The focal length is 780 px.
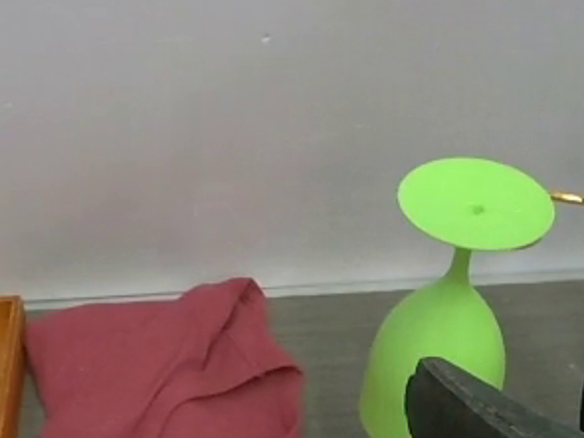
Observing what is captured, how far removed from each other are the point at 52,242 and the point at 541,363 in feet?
1.387

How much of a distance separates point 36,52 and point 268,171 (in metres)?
0.206

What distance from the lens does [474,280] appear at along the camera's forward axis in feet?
2.430

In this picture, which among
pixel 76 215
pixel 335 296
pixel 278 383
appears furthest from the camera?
pixel 335 296

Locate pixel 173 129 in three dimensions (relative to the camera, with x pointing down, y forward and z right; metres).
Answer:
(-0.069, 0.608, -0.094)

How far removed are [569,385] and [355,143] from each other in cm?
25.9

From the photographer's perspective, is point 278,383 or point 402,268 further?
point 402,268

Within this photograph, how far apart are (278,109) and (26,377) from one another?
11.45 inches

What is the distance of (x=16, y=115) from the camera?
57.5cm

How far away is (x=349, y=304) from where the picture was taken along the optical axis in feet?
2.294

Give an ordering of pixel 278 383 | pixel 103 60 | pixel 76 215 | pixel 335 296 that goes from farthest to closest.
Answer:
pixel 335 296 → pixel 76 215 → pixel 278 383 → pixel 103 60

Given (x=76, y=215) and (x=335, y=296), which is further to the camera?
(x=335, y=296)

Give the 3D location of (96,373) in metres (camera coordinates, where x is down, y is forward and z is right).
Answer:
(0.119, 0.578, -0.150)

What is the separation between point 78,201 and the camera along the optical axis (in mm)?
631

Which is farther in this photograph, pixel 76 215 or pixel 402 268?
pixel 402 268

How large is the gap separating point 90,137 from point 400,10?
249 millimetres

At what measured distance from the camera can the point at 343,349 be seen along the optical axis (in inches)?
25.77

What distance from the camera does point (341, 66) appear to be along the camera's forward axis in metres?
0.602

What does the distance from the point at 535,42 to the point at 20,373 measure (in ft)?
1.532

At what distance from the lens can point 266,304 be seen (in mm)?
672

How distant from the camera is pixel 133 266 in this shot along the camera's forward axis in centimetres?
68.2

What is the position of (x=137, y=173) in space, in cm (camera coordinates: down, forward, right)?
(-3.7, 62.6, -12.6)

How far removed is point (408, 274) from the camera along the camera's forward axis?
2.422ft
